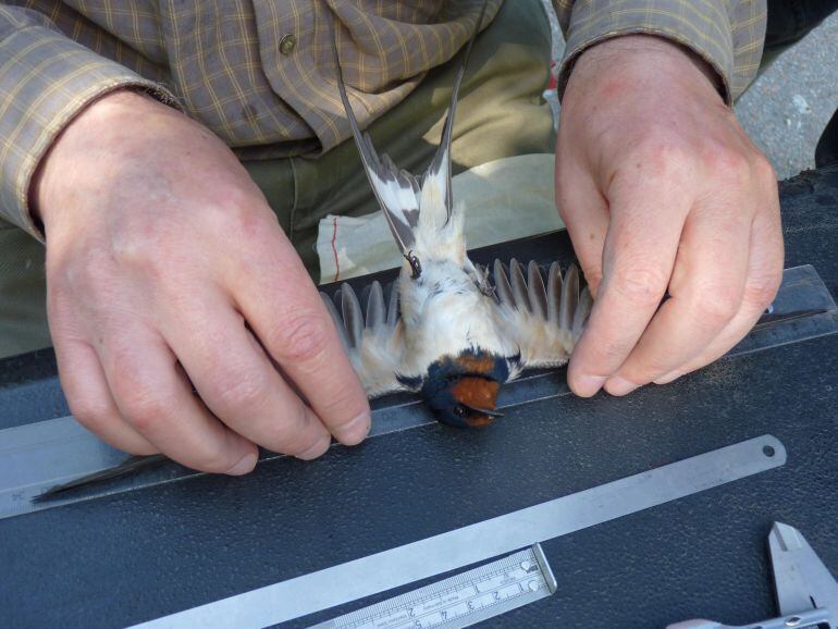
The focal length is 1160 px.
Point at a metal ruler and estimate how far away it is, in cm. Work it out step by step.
Pixel: (480, 540)
Endpoints: (145, 627), (785, 448)
Apparent span = sqrt((785 - 145)^2 + (627 - 448)^2) = 665 px
True span: about 23.5 cm
Depth = focal length * true span / apparent span = 1160 * 23.5 / 665 = 41.0 cm
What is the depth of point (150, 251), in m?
0.37
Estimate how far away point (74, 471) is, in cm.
42.9
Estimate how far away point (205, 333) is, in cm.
37.0
